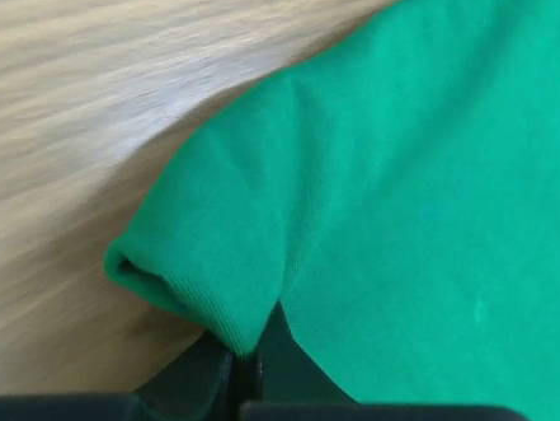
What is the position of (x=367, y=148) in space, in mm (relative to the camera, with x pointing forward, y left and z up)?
(163, -28, 20)

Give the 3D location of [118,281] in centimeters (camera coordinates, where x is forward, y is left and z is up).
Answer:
(12.2, 4.0, -1.8)

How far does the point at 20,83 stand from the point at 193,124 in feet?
0.15

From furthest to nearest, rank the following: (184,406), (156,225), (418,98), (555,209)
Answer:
(555,209) → (418,98) → (156,225) → (184,406)

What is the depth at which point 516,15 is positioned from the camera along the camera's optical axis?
19.2cm

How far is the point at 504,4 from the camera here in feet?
0.62

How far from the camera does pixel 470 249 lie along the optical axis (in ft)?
0.62

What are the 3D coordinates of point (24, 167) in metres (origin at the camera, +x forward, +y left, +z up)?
(0.125, 0.065, 0.011)

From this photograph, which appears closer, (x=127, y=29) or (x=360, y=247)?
(x=127, y=29)

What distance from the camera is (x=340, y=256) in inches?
6.32

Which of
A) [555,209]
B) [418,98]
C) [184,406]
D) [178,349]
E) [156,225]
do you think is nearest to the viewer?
[184,406]

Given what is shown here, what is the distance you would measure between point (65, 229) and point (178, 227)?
35 millimetres

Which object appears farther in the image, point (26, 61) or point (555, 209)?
point (555, 209)

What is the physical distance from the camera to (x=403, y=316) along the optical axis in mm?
172

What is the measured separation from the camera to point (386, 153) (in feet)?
0.55

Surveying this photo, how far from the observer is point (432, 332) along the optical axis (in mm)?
178

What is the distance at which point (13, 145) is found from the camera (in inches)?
4.87

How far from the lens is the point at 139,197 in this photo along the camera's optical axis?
139mm

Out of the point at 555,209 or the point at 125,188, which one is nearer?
the point at 125,188

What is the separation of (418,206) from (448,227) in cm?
1.7

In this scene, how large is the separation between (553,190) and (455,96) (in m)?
0.07

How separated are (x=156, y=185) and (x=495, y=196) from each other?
13.2 centimetres

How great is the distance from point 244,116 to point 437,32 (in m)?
0.08
